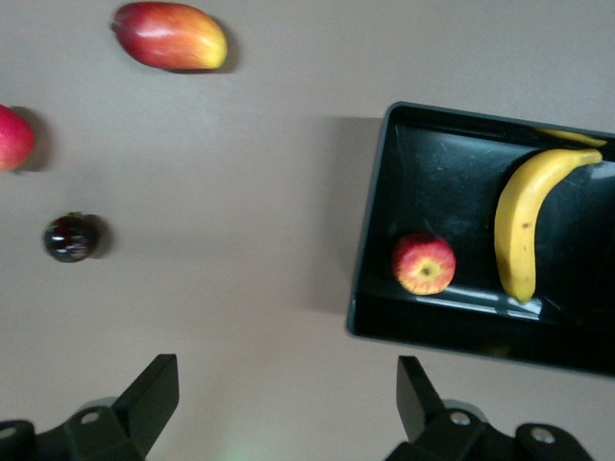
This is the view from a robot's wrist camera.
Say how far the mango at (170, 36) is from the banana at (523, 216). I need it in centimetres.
42.1 centimetres.

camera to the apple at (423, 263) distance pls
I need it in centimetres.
40.8 centimetres.

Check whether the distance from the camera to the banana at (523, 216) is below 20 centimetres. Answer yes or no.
No.

